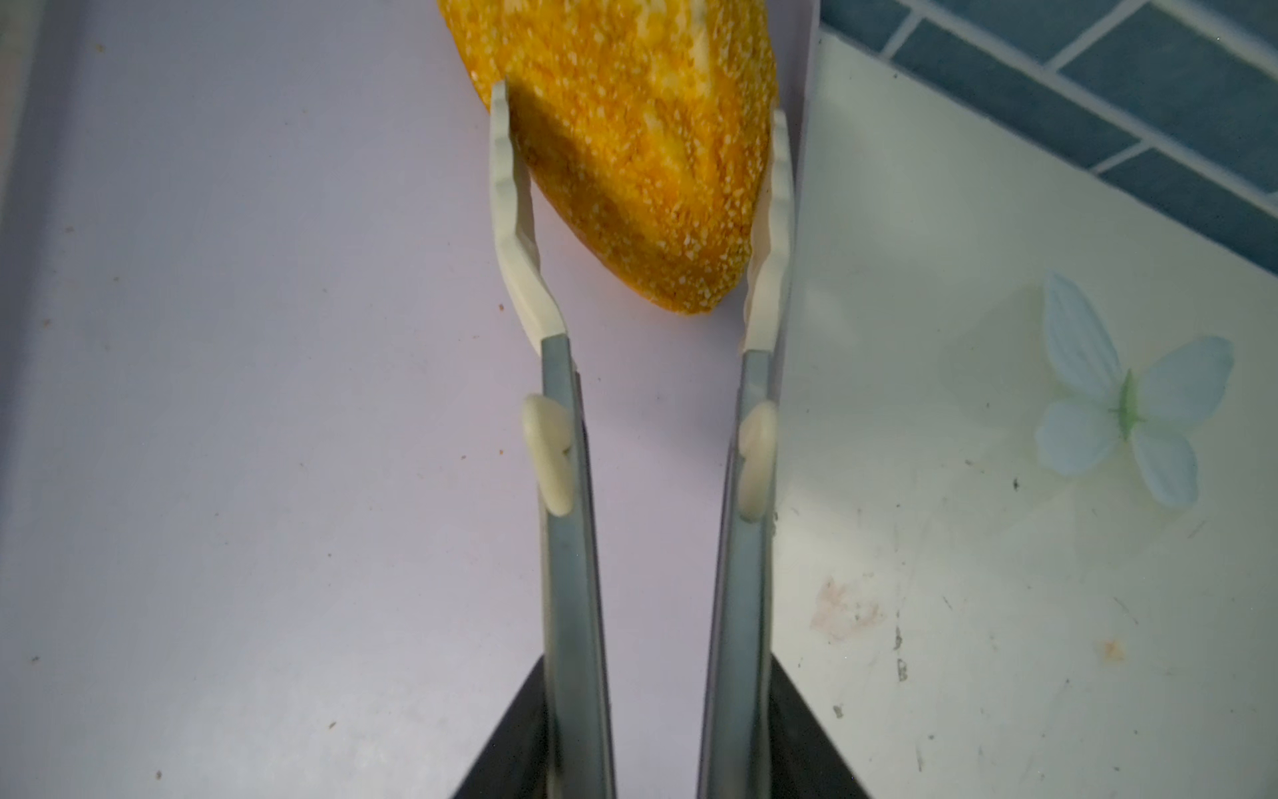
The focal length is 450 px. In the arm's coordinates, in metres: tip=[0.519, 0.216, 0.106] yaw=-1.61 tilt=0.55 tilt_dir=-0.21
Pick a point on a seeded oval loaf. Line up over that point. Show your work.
Seeded oval loaf: pixel (641, 84)
Where the gripper would land: (623, 574)
Offset right in the picture ≈ 0.003 m
Offset up in the picture ≈ 0.140 m
Picture right, in the arm's axes = (cos(yaw), sin(yaw)) = (cos(-1.61), sin(-1.61)) = (-0.039, -0.999)
Picture up, in the arm's axes = (-sin(yaw), cos(yaw)) = (0.999, -0.039)
Move = offset right · picture right + offset up · picture up = 0.003 · (-0.039, -0.999) + 0.140 · (0.999, -0.039) = (0.140, -0.008) m
Goal = tip + move = (0.519, 0.216) + (0.140, -0.008) = (0.659, 0.208) m
Distance to move = √(0.140² + (-0.008)²) = 0.140 m
Already lined up (within 0.02 m)? 0.140 ≥ 0.02, so no
